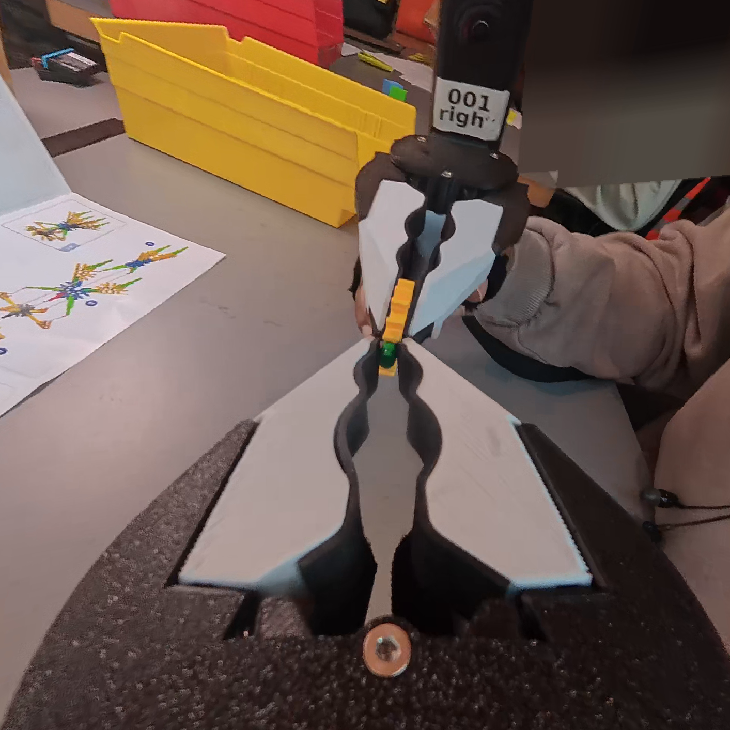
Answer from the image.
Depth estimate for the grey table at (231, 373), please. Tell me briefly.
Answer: The distance from the camera to the grey table at (231, 373) is 284 millimeters.
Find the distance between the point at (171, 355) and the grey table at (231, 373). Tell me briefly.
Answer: Going straight from the point at (171, 355) to the grey table at (231, 373) covers 40 millimeters.
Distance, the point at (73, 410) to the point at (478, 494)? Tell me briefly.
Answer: From the point at (73, 410) to the point at (478, 494) it is 241 millimeters.
